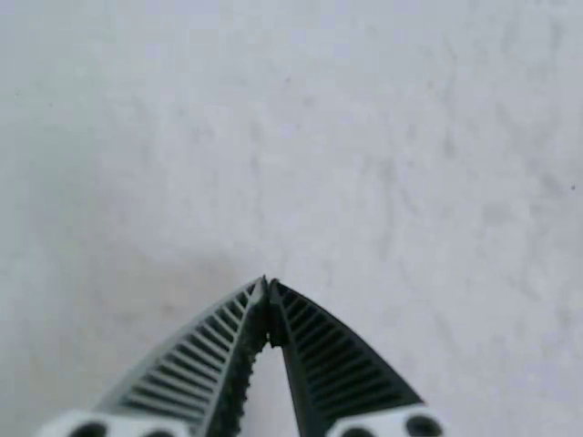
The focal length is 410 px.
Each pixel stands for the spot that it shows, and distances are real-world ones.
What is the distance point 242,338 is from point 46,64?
14.6 cm

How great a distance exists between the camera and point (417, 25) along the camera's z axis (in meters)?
0.15

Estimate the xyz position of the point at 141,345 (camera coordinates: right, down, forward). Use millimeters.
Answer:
(-50, 47, 148)

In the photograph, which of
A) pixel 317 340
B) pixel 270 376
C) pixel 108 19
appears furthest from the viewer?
pixel 108 19

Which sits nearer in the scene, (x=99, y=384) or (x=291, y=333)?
(x=291, y=333)

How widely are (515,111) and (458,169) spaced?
0.03m

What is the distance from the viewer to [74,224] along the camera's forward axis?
158 mm

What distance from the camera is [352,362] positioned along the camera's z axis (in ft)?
0.31

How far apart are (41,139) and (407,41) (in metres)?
0.15

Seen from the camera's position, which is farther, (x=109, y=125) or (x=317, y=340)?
(x=109, y=125)

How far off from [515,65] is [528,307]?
0.09m

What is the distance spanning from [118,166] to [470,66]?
0.14 m

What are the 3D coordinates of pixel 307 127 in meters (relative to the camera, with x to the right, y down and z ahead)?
(0.010, -0.032, 0.154)

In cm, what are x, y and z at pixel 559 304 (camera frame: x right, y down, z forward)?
(9.1, 3.0, 13.6)

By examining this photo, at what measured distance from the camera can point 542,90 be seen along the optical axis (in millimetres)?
147

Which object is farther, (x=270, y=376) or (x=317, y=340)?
(x=270, y=376)

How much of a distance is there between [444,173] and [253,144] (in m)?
0.07

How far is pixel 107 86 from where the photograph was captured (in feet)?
0.55

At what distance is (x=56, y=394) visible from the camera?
0.15 m

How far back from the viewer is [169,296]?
150 mm

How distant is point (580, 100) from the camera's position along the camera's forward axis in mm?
142

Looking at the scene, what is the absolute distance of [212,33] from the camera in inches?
6.46

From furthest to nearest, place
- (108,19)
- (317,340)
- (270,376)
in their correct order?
(108,19), (270,376), (317,340)
